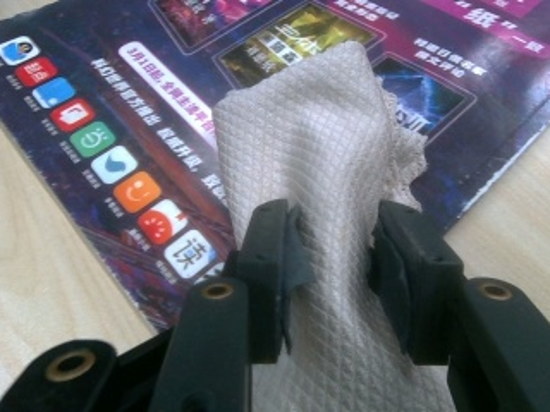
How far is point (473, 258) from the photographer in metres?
0.121

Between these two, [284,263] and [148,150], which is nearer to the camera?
[284,263]

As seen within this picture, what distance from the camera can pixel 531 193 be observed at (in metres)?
0.132

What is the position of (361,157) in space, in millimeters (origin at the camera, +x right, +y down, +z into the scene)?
(22, -12, 91)

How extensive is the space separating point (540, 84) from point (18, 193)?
20.4 centimetres

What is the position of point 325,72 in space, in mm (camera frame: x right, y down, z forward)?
(14, -37, 102)

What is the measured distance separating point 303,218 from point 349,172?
0.016 m

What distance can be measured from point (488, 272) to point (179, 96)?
0.418 ft

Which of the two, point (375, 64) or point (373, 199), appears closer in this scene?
point (373, 199)

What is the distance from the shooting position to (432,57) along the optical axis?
0.150m

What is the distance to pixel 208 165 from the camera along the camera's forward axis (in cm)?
13.0

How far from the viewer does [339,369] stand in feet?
0.252

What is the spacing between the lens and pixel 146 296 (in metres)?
0.111

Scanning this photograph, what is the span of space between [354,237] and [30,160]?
0.389 ft

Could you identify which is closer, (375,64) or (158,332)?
(158,332)

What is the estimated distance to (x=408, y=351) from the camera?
0.072m

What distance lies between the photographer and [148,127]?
0.139m
